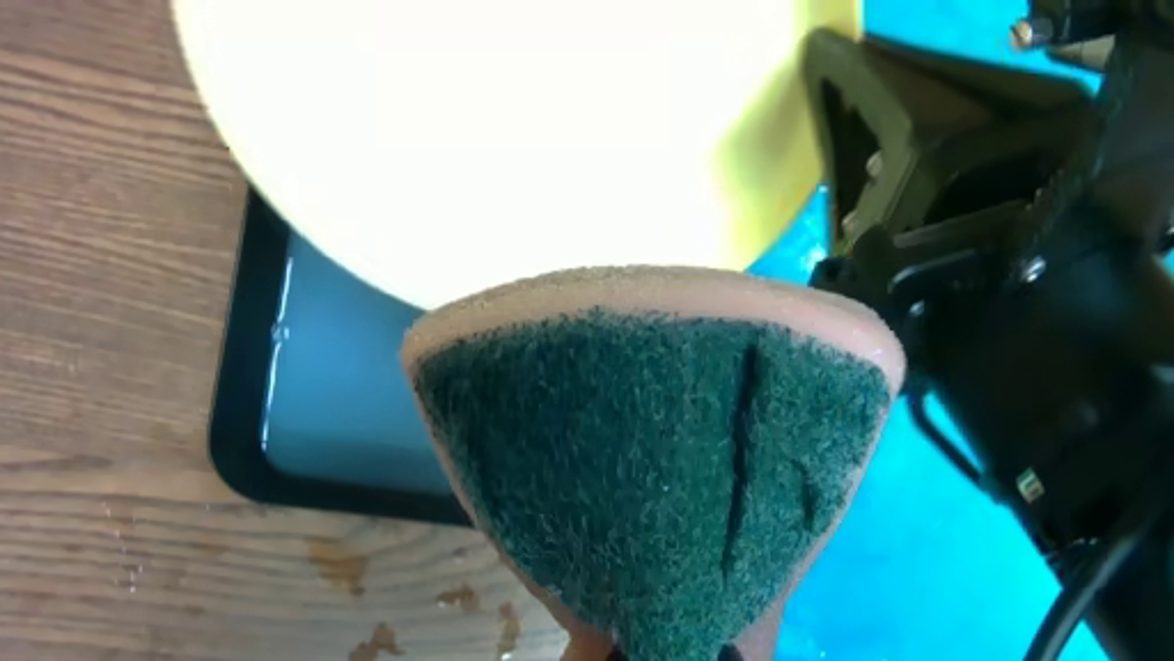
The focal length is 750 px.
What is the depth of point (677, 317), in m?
0.072
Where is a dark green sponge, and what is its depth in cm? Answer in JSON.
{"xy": [656, 437], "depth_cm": 7.5}
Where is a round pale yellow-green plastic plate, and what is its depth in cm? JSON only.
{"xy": [498, 141], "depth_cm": 24.0}
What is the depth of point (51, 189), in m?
0.305
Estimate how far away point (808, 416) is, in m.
0.077
